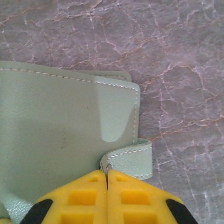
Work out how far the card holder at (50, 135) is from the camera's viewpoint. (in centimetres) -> Roughly 8.6cm.
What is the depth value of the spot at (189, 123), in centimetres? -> The spot at (189, 123) sits about 11.4cm away.
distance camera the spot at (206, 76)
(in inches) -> About 4.4in.
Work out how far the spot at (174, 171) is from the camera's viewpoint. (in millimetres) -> It's 118mm away.
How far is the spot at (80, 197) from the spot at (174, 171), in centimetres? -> Estimated: 7.1cm.
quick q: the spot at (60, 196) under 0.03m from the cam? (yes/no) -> No
